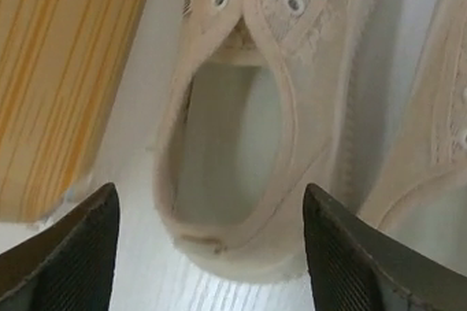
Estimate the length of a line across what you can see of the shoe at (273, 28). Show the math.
Physical size ~ 7.0 cm
Edge pixels: (183, 13), (357, 43)
Size in the image = sqrt((357 - 183)**2 + (43 - 13)**2) = 177 px
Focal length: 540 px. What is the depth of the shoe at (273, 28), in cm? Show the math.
Distance from the camera = focal length * physical size / size in the image = 540 * 7.0 / 177 = 21.4 cm
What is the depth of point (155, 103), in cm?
28.6
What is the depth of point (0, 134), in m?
0.217
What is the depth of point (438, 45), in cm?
19.2
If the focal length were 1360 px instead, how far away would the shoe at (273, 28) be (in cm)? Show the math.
Distance from the camera = focal length * physical size / size in the image = 1360 * 7.0 / 177 = 53.8 cm
